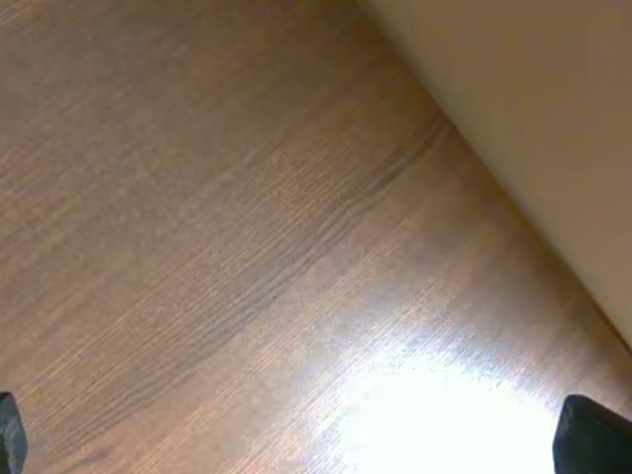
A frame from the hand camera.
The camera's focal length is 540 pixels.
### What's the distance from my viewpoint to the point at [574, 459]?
92 mm.

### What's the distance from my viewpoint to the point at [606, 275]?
460 mm.

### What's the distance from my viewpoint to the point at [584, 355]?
487 mm.

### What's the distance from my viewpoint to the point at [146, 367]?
376 mm.

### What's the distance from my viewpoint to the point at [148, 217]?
386 mm.

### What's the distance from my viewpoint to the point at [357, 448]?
416 mm.

